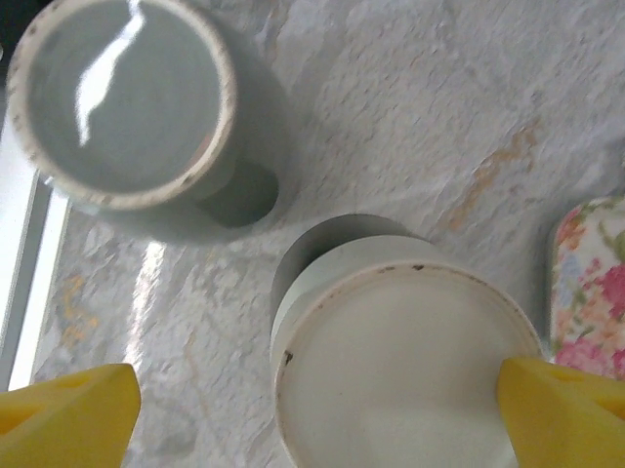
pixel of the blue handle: Not found
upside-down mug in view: 1
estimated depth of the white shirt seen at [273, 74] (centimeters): Not in this picture
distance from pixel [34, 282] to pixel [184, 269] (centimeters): 7.6
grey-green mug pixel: [122, 98]
